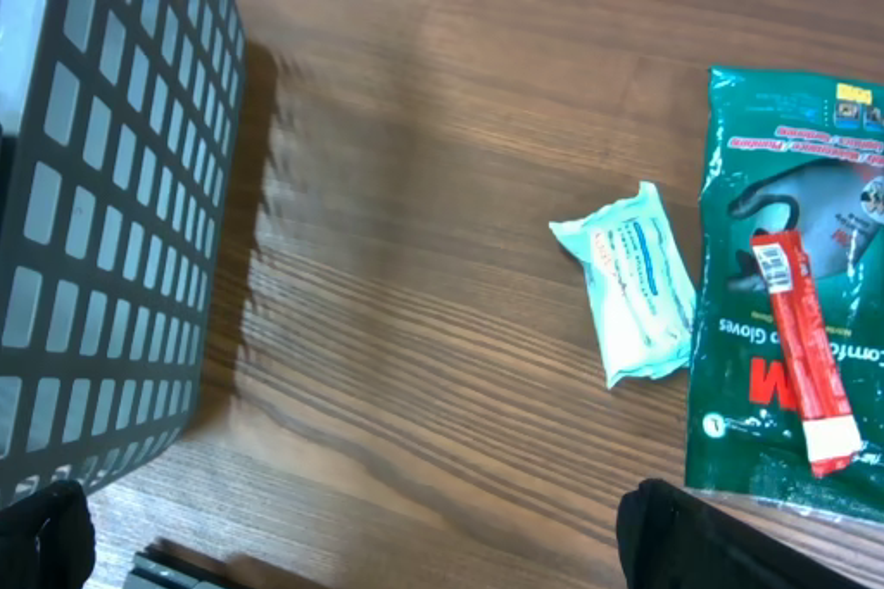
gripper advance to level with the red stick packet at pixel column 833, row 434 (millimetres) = 205
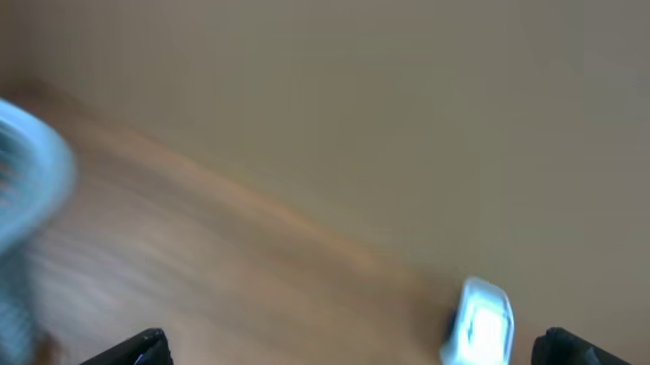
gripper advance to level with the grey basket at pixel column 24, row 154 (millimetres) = 178
